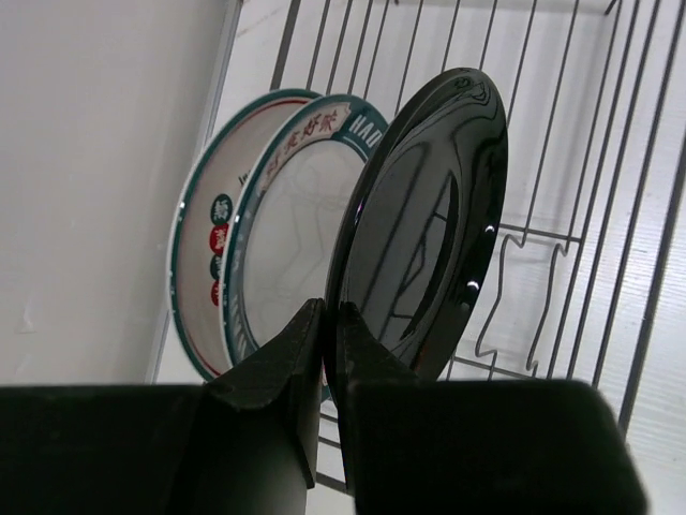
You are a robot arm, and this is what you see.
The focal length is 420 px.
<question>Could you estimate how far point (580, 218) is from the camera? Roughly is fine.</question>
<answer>329 mm</answer>
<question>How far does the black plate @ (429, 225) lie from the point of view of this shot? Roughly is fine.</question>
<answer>193 mm</answer>
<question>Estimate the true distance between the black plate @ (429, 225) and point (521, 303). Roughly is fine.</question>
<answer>185 mm</answer>
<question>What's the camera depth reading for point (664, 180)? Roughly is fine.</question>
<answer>316 mm</answer>
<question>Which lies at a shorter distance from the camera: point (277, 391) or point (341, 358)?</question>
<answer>point (277, 391)</answer>
